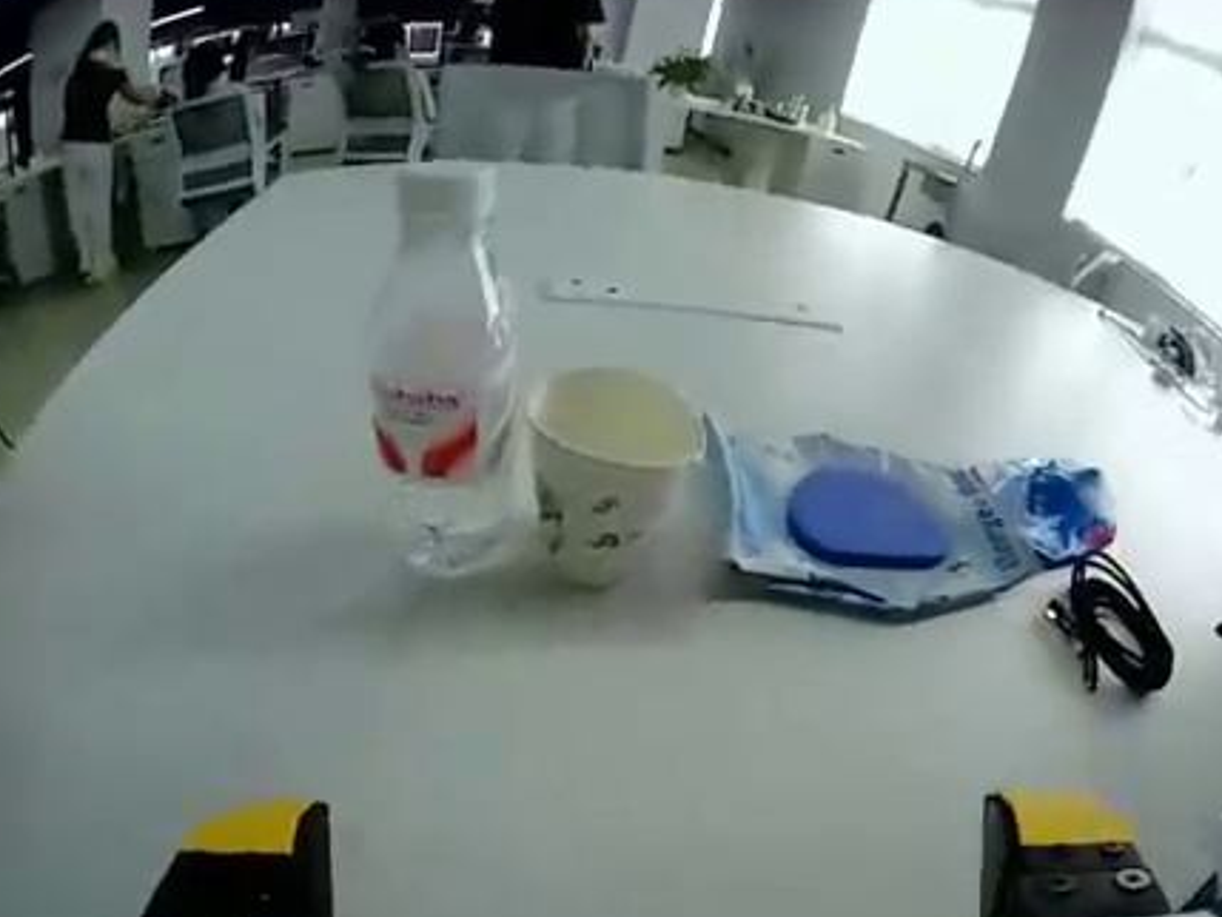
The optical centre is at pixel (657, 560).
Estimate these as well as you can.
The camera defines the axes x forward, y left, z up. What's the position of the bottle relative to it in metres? (0.193, 0.073, 0.054)
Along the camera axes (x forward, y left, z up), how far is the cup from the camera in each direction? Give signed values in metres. (0.259, 0.018, 0.047)
